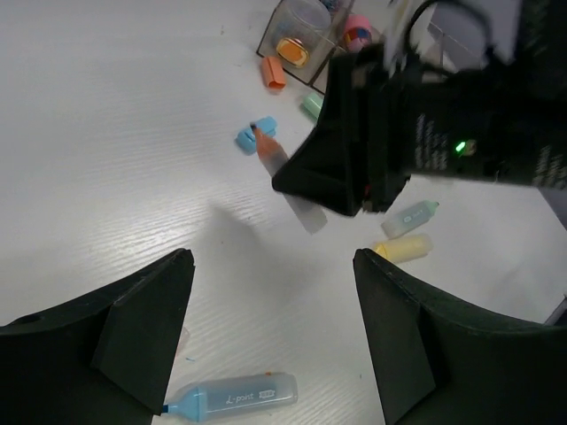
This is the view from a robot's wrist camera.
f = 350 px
In this wrist-cam shot, is the blue marker near (211,400) on the left or the right side of the fingers? -> left
